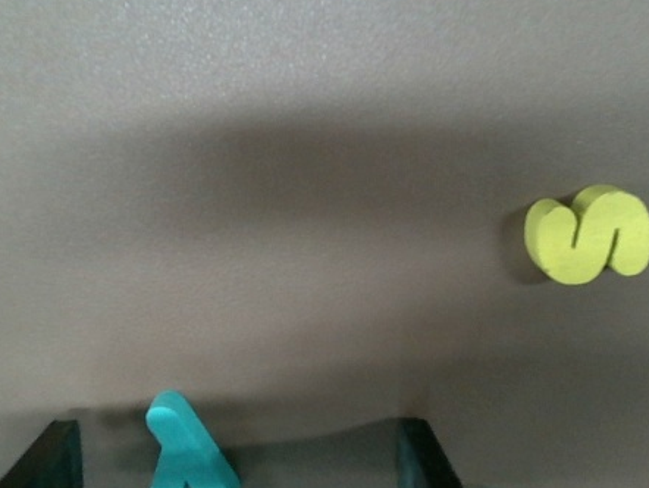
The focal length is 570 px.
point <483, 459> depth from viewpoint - 152 mm
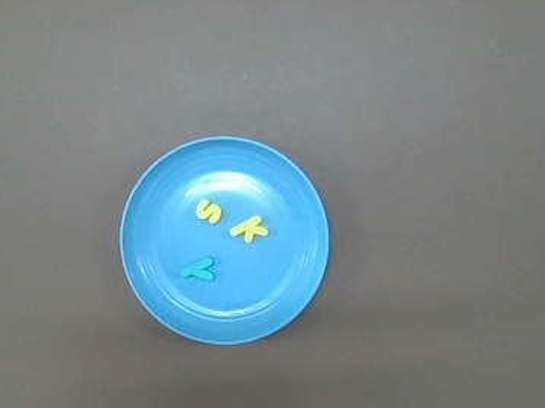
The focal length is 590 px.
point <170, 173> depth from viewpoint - 557 mm
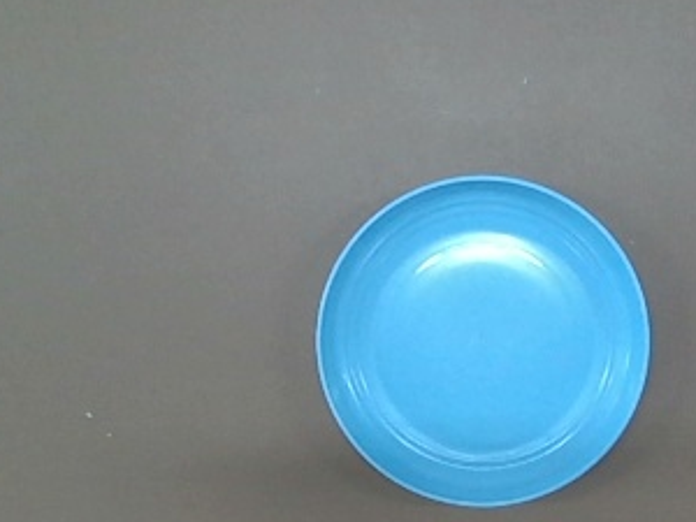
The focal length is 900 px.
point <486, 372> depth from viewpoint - 543 mm
